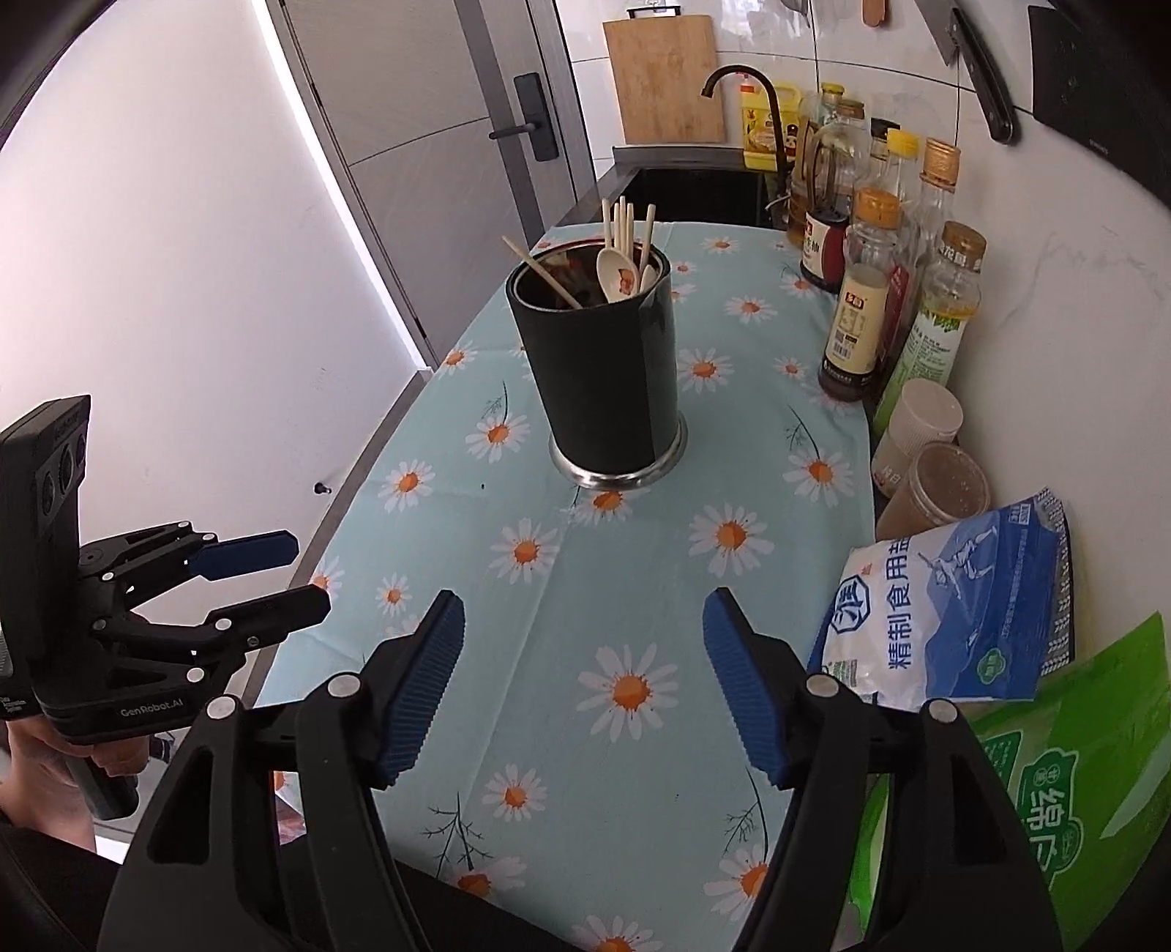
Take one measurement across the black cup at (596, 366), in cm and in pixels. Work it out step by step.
True size ≈ 9.7 cm
Edges: (534, 375), (675, 355)
Size in pixels = √((675 − 534)² + (375 − 355)²) = 142 px
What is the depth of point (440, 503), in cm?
38.8
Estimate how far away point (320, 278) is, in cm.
131.2
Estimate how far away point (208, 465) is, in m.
1.047
